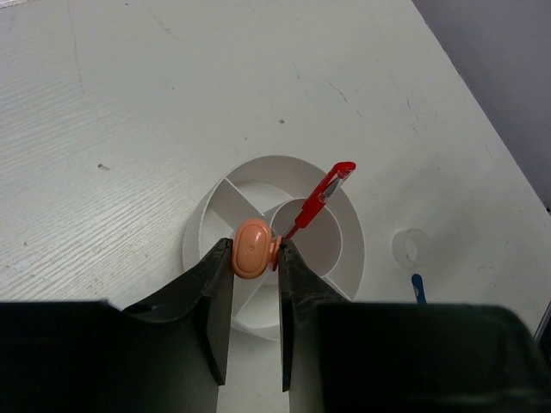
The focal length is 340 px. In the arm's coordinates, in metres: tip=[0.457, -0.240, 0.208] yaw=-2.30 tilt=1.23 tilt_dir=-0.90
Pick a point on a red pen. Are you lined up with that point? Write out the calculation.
Red pen: at (341, 171)
Where the gripper would land if lowered straight down: (256, 247)
Offset right in the picture ≈ 0.072 m
Offset up in the picture ≈ 0.063 m
Picture right, in the arm's axes = (cos(yaw), sin(yaw)) = (cos(-2.30), sin(-2.30)) = (-0.666, -0.746)
Picture up, in the arm's axes = (-sin(yaw), cos(yaw)) = (0.746, -0.666)
Move = offset right × picture right + offset up × picture up = 0.072 × (-0.666, -0.746) + 0.063 × (0.746, -0.666) = (-0.001, -0.096) m
Target = tip + move = (0.457, -0.240) + (-0.001, -0.096) = (0.456, -0.336) m
Distance to move = √((-0.001)² + (-0.096)²) = 0.096 m
Lined up (within 0.02 m)? 0.096 ≥ 0.02, so no
